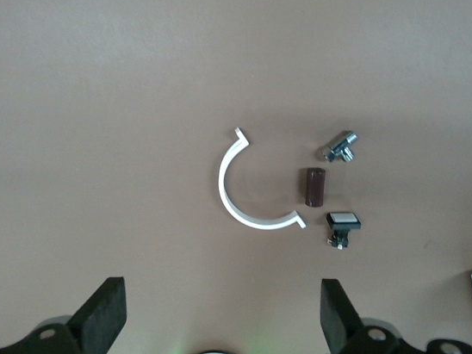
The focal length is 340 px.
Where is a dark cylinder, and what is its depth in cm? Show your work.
Location: (314, 174)
Endpoints: (314, 206), (316, 168)
Span in the image = √((316 − 314)² + (206 − 168)²) = 38 px
Real span ≈ 6.4 cm
Depth = focal length × real span ÷ span in the image = 340 × 6.4 ÷ 38 = 57.3 cm
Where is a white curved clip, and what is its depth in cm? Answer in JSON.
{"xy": [284, 221], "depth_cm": 56.8}
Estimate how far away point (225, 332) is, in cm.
64.4
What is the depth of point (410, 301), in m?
0.647
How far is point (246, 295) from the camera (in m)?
0.622
